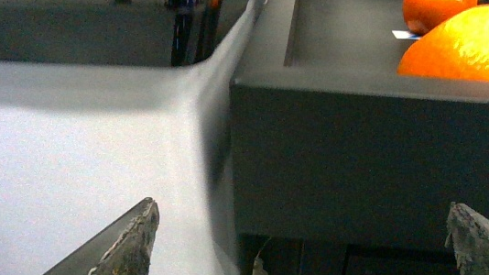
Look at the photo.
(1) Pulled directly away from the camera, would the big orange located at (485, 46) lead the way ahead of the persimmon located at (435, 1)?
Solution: No.
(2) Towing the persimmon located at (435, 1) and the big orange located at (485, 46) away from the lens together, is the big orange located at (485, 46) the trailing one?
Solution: Yes.
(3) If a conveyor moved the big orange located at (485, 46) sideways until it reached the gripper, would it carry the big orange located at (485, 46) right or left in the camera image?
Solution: Left.
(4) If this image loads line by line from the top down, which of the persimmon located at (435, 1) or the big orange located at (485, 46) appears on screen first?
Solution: The persimmon.
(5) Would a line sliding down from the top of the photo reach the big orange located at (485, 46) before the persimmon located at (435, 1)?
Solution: No.
